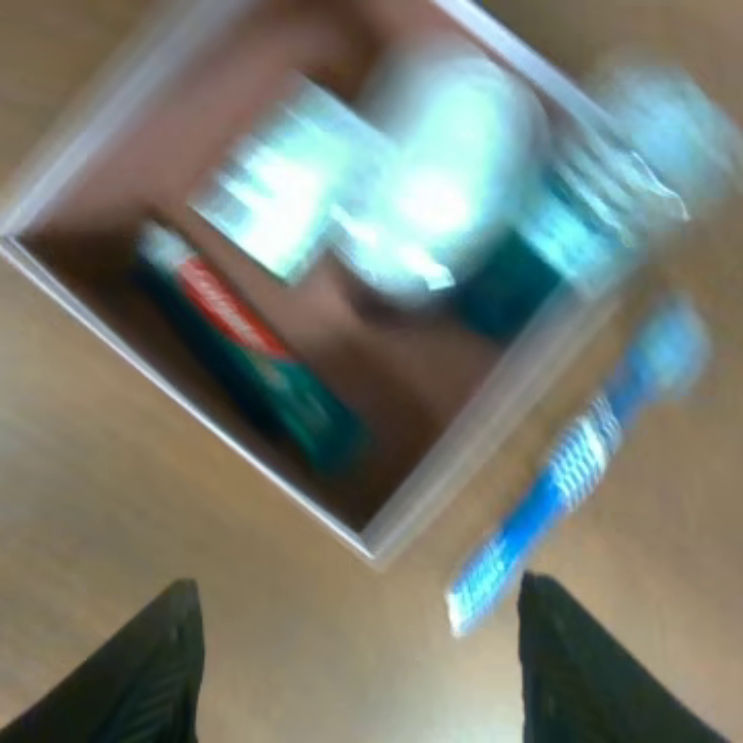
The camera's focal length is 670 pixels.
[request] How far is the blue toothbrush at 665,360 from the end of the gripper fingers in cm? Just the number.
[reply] 30.1
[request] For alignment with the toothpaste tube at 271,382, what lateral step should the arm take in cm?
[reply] left: 3.7
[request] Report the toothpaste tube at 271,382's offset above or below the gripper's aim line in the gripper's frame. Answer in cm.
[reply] down: 6.9
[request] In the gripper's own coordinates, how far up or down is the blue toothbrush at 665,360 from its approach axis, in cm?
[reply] down: 6.7
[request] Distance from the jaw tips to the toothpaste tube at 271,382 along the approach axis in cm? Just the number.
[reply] 22.0
